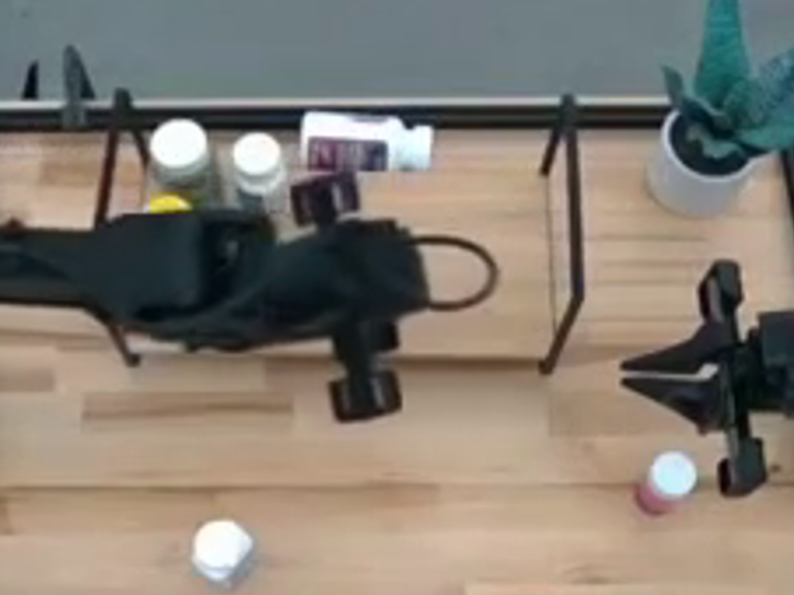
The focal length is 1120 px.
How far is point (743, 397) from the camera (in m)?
0.848
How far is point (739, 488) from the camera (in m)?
0.823
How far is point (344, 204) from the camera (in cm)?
80.8
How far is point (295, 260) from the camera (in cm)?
67.6
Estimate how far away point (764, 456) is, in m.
0.816
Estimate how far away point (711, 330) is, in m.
0.860
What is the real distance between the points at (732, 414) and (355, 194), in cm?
33.4
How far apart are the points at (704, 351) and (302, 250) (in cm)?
36.3
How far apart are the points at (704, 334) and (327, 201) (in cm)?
31.1
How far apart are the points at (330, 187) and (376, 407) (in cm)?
16.2
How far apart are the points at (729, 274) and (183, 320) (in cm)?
44.5
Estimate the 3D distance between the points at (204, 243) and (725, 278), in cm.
42.5
